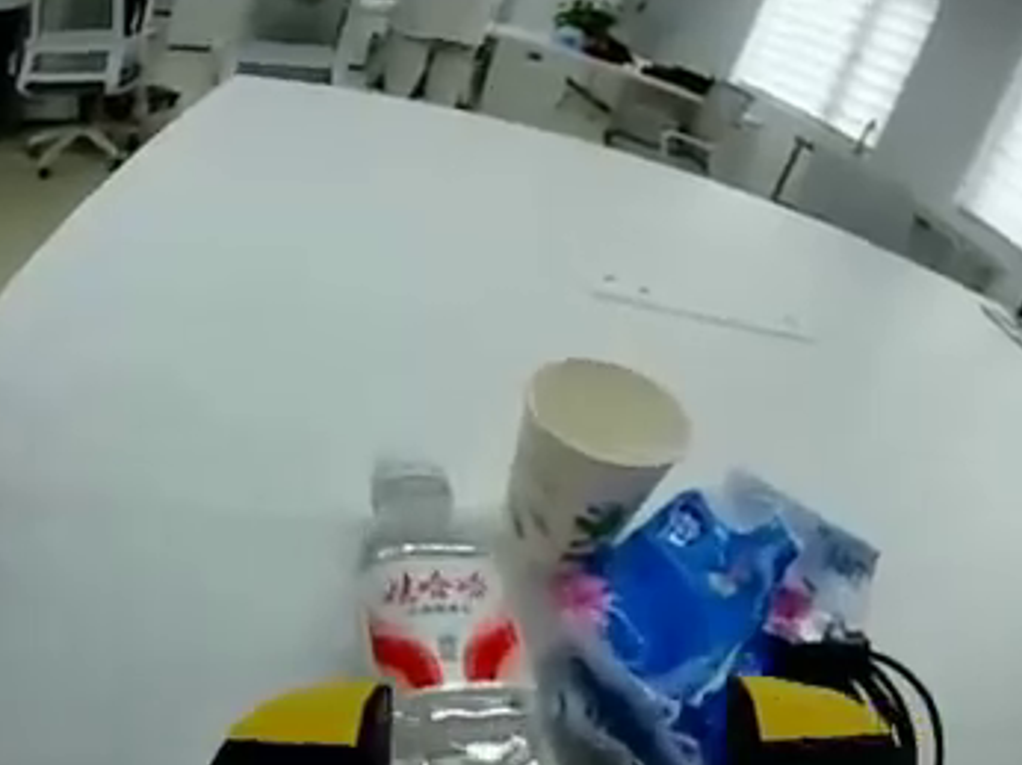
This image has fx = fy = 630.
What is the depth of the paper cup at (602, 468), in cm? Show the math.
Physical size ~ 5.6 cm
Opposite edges: (518, 451), (660, 480)
Size in pixels = sqrt((660 - 518)**2 + (480 - 451)**2) = 145 px
Depth = focal length * physical size / size in pixels = 630 * 5.6 / 145 = 24.3 cm
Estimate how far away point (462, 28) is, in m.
2.299
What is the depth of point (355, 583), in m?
0.242
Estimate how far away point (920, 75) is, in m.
2.650
